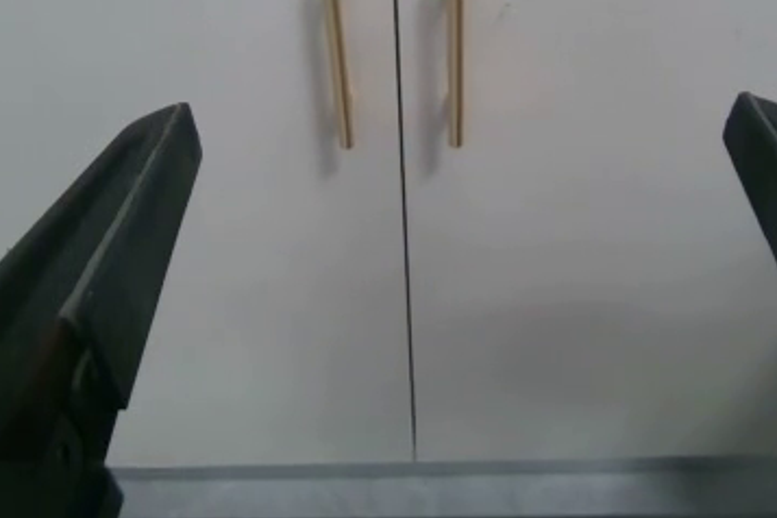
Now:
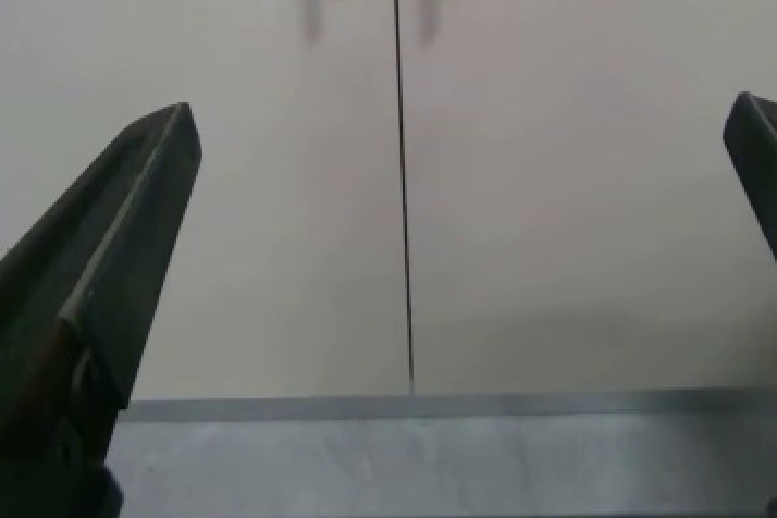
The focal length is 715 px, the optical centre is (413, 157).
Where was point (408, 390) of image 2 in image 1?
[410, 457]
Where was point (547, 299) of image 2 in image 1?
[537, 382]
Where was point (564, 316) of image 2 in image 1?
[554, 396]
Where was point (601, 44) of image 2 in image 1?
[583, 177]
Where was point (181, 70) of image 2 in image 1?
[209, 199]
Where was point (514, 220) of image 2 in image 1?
[507, 318]
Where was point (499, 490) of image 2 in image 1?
out of view
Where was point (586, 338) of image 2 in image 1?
[574, 414]
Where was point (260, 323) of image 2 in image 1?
[276, 402]
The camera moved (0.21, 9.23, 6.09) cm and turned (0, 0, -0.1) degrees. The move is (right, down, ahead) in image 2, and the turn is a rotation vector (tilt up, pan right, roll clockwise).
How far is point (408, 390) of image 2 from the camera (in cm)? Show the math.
Same point in image 1: (410, 457)
Lens distortion: small
Corrected for the turn = (410, 457) rotated by (0, 0, 0.1) degrees = (409, 457)
Shift in y = 457 - 390 = 67 px
Pixels from centre = 457 - 157 = 300 px
Depth = (focal length * move down - pixels from centre * move ahead) / shift = (715 * 9.23 - 300 * 6.09) / 67 = (6599.45 - 1827) / 67 = 4772.45 / 67 = 71.2 cm
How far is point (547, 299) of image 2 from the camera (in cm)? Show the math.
Same point in image 1: (537, 382)
Lens distortion: small
Corrected for the turn = (537, 382) rotated by (0, 0, 0.1) degrees = (537, 382)
Shift in y = 382 - 299 = 83 px
Pixels from centre = 382 - 157 = 225 px
Depth = (focal length * move down - pixels from centre * move ahead) / shift = (715 * 9.23 - 225 * 6.09) / 83 = (6599.45 - 1370.25) / 83 = 5229.2 / 83 = 63.0 cm
